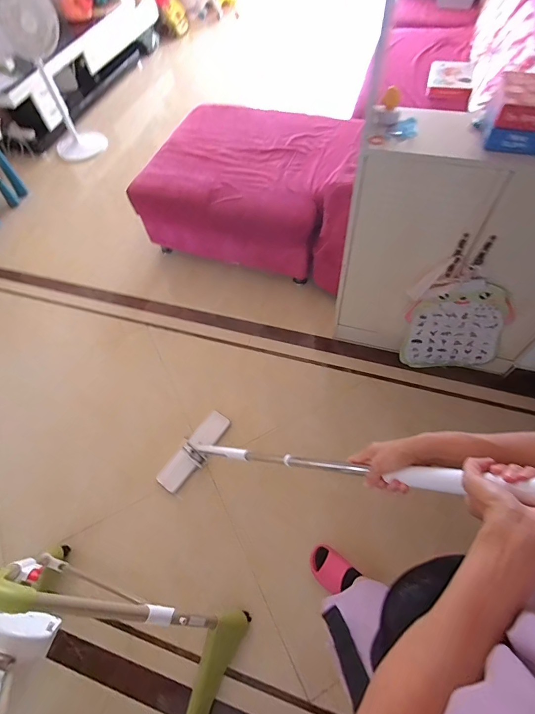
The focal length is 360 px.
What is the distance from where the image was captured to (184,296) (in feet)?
6.659

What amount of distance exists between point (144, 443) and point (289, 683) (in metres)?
0.905

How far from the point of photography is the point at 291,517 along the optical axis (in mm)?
1286

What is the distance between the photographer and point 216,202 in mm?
1640

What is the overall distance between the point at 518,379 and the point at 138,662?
66.90 inches

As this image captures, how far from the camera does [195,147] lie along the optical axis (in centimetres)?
174.1

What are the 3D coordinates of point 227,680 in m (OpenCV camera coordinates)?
(-0.119, 0.969, 1.089)

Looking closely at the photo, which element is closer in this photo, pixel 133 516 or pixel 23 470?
pixel 133 516

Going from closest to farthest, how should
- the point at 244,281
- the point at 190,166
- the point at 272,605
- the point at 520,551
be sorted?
the point at 520,551
the point at 272,605
the point at 190,166
the point at 244,281

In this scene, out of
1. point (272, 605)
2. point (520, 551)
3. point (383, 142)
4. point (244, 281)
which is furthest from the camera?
point (244, 281)

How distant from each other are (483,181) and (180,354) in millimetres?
1261

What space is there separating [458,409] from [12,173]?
2774mm

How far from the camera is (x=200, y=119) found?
1.842 metres

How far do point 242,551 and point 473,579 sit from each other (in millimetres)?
1091

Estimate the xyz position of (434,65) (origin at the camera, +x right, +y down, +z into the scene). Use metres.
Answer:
(0.906, -1.576, 1.966)

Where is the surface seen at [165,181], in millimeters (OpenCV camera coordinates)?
(-462, -795, 1651)

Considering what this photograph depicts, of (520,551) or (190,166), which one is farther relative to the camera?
(190,166)

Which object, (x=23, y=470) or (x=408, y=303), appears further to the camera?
(x=23, y=470)

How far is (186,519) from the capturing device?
1333mm

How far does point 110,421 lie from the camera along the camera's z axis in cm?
161.9

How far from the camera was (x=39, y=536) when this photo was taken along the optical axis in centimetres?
134.8

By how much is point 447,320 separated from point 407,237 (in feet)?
1.340

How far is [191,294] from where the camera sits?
2.017 meters
